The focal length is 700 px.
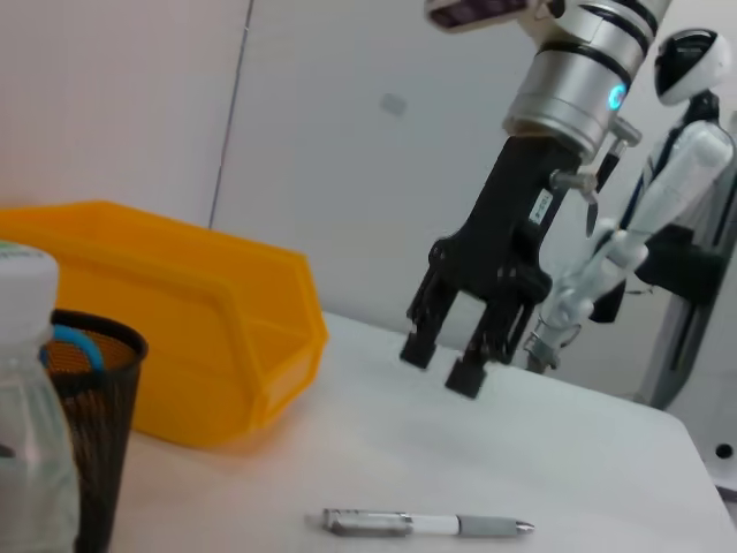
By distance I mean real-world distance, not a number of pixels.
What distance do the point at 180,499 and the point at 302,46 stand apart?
0.592 m

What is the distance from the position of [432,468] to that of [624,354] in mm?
2182

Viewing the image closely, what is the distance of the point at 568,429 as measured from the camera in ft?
2.102

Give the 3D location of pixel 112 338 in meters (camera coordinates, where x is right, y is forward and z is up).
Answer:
(-0.127, 0.361, -0.030)

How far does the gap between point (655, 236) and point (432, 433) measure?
4.960 feet

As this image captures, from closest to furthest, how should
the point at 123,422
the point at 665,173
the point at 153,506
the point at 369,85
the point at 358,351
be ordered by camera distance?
1. the point at 123,422
2. the point at 153,506
3. the point at 358,351
4. the point at 369,85
5. the point at 665,173

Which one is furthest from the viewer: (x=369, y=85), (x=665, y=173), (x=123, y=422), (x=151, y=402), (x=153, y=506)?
(x=665, y=173)

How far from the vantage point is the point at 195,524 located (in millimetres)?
384

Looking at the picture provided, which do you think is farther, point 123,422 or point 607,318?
point 607,318

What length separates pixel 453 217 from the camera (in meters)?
0.823

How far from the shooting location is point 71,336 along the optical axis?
34.4cm

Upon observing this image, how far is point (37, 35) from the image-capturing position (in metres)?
0.535

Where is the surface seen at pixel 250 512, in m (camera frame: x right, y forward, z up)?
(-0.064, 0.406, -0.134)

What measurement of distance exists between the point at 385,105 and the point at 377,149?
5.1cm

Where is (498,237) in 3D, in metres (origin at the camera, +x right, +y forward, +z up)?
(0.095, 0.486, 0.029)

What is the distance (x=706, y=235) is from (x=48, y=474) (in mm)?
1956

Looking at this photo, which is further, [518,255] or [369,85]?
[369,85]

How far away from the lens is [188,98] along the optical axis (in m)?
0.769

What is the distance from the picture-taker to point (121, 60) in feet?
2.103

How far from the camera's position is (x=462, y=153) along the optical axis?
0.810 m

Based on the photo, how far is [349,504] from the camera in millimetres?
438

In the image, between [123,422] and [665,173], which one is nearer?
[123,422]

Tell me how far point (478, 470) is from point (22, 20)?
47.1 cm
